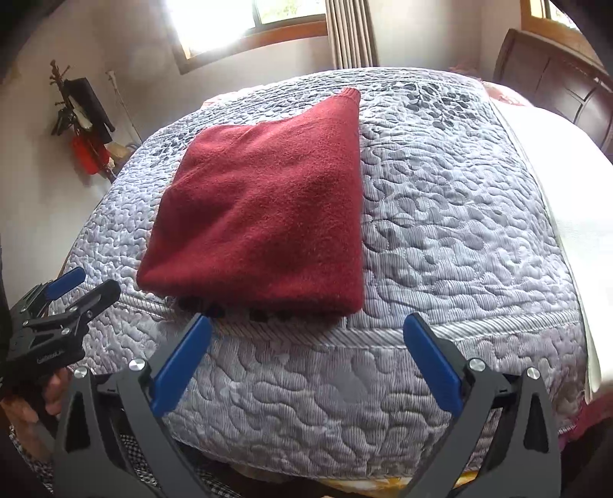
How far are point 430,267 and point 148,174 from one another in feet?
1.781

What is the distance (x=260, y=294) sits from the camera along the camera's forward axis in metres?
0.174

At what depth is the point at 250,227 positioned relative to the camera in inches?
7.63

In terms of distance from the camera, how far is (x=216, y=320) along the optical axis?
0.685 ft

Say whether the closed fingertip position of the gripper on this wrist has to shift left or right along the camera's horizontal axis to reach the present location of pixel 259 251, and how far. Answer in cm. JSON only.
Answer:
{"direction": "left", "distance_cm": 3.9}

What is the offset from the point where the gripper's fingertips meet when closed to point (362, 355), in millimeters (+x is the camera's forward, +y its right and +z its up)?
(32, 40, -41)

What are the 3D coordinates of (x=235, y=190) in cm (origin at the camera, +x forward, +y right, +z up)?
(22.3, -7.2, 6.1)

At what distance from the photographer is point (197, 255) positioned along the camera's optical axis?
20.0cm

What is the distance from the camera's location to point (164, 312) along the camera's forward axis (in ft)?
0.750

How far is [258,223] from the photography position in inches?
7.61

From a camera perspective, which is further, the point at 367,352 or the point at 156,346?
the point at 156,346

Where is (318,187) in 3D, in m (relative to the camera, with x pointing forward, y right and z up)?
(0.186, 0.009, 0.052)

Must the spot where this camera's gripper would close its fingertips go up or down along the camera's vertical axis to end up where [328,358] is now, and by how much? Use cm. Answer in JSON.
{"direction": "down", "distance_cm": 4.5}

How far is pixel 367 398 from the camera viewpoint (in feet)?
0.470

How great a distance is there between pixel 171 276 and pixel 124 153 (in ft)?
8.433

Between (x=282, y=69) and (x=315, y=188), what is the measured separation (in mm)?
2003

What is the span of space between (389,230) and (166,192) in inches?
9.54

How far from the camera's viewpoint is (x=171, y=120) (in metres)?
1.894

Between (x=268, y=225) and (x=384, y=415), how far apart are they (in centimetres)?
17.4

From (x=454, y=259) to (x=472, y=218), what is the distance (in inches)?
2.40

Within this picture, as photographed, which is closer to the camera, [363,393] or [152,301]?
[363,393]

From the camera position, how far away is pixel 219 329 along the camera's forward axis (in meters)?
0.203

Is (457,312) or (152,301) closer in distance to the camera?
(457,312)

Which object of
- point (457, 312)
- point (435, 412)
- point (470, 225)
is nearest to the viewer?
point (435, 412)

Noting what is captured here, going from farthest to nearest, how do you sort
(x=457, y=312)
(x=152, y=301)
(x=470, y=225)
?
(x=152, y=301)
(x=470, y=225)
(x=457, y=312)

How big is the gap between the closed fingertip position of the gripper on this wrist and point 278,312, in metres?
0.076

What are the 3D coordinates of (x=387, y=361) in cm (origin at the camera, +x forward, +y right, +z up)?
(15.3, 5.9, -8.1)
